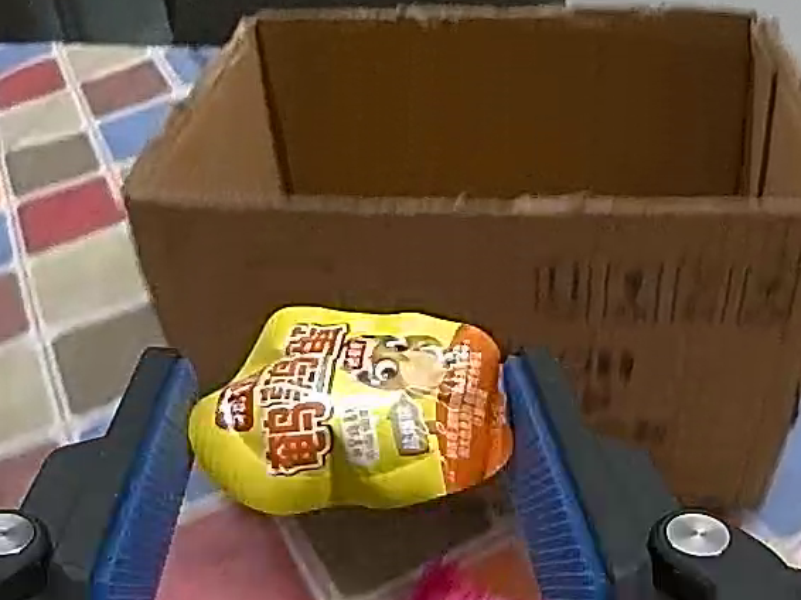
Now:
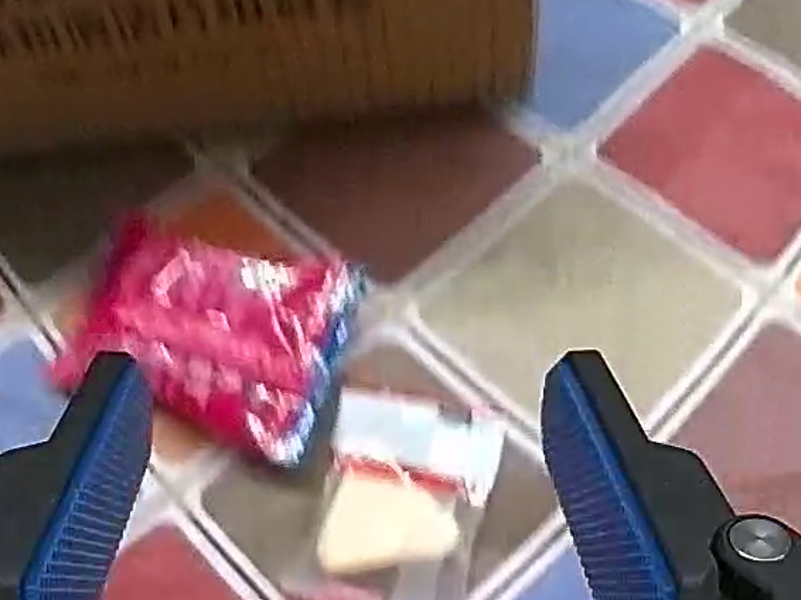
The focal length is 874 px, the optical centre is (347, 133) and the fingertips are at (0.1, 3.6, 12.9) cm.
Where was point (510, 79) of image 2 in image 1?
[750, 496]
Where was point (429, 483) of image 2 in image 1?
out of view
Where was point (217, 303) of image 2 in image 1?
out of view
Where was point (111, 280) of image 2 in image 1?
out of view
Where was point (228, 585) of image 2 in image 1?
out of view
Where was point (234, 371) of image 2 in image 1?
out of view
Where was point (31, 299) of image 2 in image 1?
out of view
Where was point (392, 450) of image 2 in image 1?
out of view
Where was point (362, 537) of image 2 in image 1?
out of view
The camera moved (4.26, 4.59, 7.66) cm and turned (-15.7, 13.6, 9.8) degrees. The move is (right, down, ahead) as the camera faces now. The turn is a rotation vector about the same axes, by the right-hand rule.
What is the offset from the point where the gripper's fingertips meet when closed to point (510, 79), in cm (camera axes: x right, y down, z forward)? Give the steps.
In image 1: (750, 496)
Lens distortion: too large to triangulate
Depth by eye ≈ 26.1 cm
Right of the camera = (x - centre x) * depth / focal length = (510 - 347) * 26.1 / 874 = 4.9 cm
Down from the camera = (y - centre y) * depth / focal length = (79 - 133) * 26.1 / 874 = -1.6 cm
Offset = (right, down, depth) - fingertips = (4.9, -1.6, 26.1) - (0.1, 3.6, 12.9) = (4.8, -5.2, 13.2) cm
Between the fingers? no
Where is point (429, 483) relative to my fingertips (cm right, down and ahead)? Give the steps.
In image 1: out of view, so can't triangulate
Depth by eye ≈ 19.4 cm
Right of the camera ≈ 1.9 cm
Down from the camera ≈ 8.2 cm
Offset = (right, down, depth) - fingertips = (1.9, 8.2, 19.4) - (0.1, 3.6, 12.9) = (1.8, 4.6, 6.5) cm
Between the fingers? no
